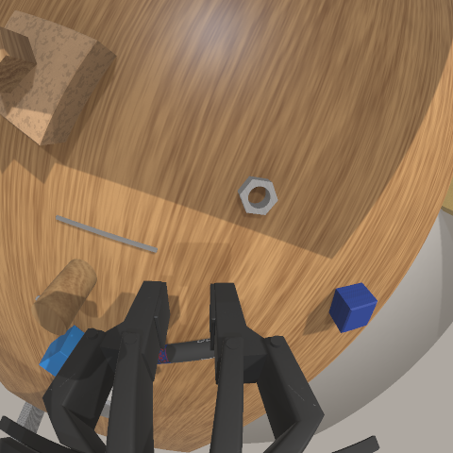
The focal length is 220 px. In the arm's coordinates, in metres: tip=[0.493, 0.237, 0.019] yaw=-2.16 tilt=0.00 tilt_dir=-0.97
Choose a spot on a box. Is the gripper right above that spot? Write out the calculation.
Box: at (52, 79)
Where the gripper would land: (193, 256)
Offset right in the picture ~ -0.072 m
Offset up in the picture ~ 0.112 m
Picture right, in the arm's axes = (cos(yaw), sin(yaw)) = (cos(-2.16), sin(-2.16)) = (-0.556, -0.831)
Picture up, in the arm's axes = (-sin(yaw), cos(yaw)) = (0.831, -0.556)
Move = offset right * picture right + offset up * picture up = -0.072 * (-0.556, -0.831) + 0.112 * (0.831, -0.556) = (0.133, -0.002) m
New position = tip + move = (0.493, 0.237) + (0.133, -0.002) = (0.626, 0.235) m
Length of the move = sqrt(0.133**2 + (-0.002)**2) = 0.133 m
Lined up (within 0.02 m)? 0.133 >= 0.02, so no
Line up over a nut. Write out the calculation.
Nut: at (262, 204)
Where the gripper would land: (193, 256)
Offset right in the picture ~ 0.041 m
Offset up in the picture ~ 0.039 m
Picture right, in the arm's axes = (cos(yaw), sin(yaw)) = (cos(-2.16), sin(-2.16)) = (-0.556, -0.831)
Picture up, in the arm's axes = (-sin(yaw), cos(yaw)) = (0.831, -0.556)
Move = offset right * picture right + offset up * picture up = 0.041 * (-0.556, -0.831) + 0.039 * (0.831, -0.556) = (0.010, -0.056) m
New position = tip + move = (0.493, 0.237) + (0.010, -0.056) = (0.503, 0.181) m
Length of the move = sqrt(0.010**2 + (-0.056)**2) = 0.057 m
Lined up already (within 0.02 m)? 0.057 >= 0.02, so no
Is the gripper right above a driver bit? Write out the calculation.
Driver bit: at (107, 234)
Where the gripper would land: (193, 256)
Offset right in the picture ~ -0.057 m
Offset up in the picture ~ 0.016 m
Picture right, in the arm's axes = (cos(yaw), sin(yaw)) = (cos(-2.16), sin(-2.16)) = (-0.556, -0.831)
Picture up, in the arm's axes = (-sin(yaw), cos(yaw)) = (0.831, -0.556)
Move = offset right * picture right + offset up * picture up = -0.057 * (-0.556, -0.831) + 0.016 * (0.831, -0.556) = (0.045, 0.038) m
New position = tip + move = (0.493, 0.237) + (0.045, 0.038) = (0.538, 0.275) m
Length of the move = sqrt(0.045**2 + 0.038**2) = 0.059 m
Lined up (within 0.02 m)? 0.059 >= 0.02, so no
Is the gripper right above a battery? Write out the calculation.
Battery: at (186, 352)
Where the gripper would land: (193, 256)
Offset right in the picture ~ -0.007 m
Offset up in the picture ~ -0.087 m
Picture right, in the arm's axes = (cos(yaw), sin(yaw)) = (cos(-2.16), sin(-2.16)) = (-0.556, -0.831)
Picture up, in the arm's axes = (-sin(yaw), cos(yaw)) = (0.831, -0.556)
Move = offset right * picture right + offset up * picture up = -0.007 * (-0.556, -0.831) + (-0.087) * (0.831, -0.556) = (-0.068, 0.054) m
New position = tip + move = (0.493, 0.237) + (-0.068, 0.054) = (0.425, 0.291) m
Length of the move = sqrt((-0.068)**2 + 0.054**2) = 0.087 m
Lined up (within 0.02 m)? 0.087 >= 0.02, so no
